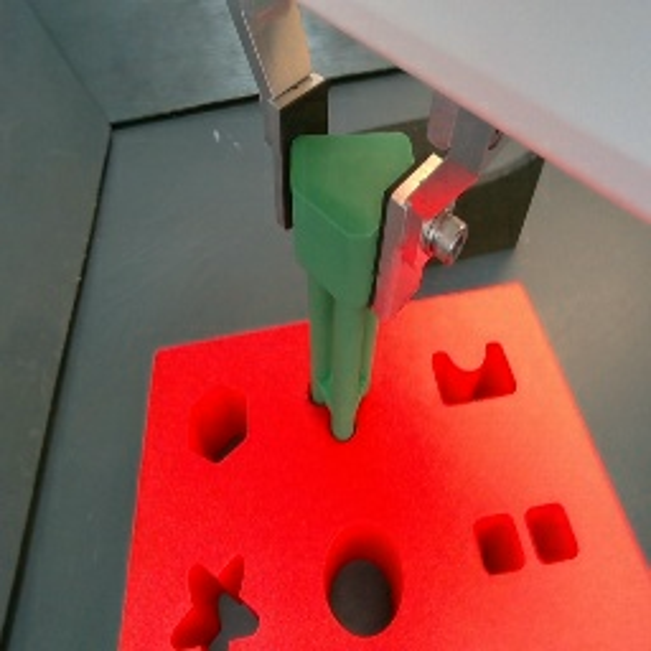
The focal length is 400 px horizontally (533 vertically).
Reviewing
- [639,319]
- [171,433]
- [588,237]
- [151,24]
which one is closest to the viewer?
[171,433]

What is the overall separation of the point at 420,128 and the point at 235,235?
7.21 inches

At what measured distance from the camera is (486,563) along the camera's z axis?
0.206 m

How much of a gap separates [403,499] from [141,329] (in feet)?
0.764

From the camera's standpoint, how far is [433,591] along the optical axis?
0.173m

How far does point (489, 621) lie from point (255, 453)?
0.400 feet

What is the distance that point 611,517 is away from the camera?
182mm

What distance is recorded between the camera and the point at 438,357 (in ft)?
0.761

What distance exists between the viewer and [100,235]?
378mm

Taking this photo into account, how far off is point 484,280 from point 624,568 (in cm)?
17.9

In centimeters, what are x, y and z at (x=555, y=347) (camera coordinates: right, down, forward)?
(17.1, 1.0, 28.4)

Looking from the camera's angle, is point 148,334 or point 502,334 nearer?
point 502,334

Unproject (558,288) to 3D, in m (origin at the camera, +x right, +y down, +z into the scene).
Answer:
(0.187, -0.023, 0.308)

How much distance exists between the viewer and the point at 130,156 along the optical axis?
0.434 m

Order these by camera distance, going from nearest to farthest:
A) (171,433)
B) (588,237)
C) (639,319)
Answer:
(171,433) < (639,319) < (588,237)

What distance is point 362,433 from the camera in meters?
0.210

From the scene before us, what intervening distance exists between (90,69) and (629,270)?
545 millimetres

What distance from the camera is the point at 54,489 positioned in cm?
26.4

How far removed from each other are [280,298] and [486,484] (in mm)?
188

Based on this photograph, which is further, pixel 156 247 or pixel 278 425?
pixel 156 247

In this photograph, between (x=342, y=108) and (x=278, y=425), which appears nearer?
(x=278, y=425)

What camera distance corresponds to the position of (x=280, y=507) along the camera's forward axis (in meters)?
0.196

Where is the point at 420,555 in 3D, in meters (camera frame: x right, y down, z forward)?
(0.047, 0.078, 0.181)
